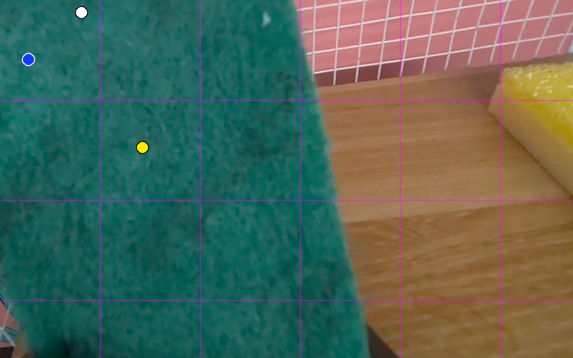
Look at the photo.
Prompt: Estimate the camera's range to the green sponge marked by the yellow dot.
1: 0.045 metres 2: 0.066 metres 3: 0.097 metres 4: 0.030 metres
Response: 2

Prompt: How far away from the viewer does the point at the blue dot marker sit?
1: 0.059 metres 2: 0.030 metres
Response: 1

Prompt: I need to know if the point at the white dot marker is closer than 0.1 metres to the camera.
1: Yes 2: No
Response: 1

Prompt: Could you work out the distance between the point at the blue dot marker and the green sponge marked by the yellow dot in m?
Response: 0.026 metres

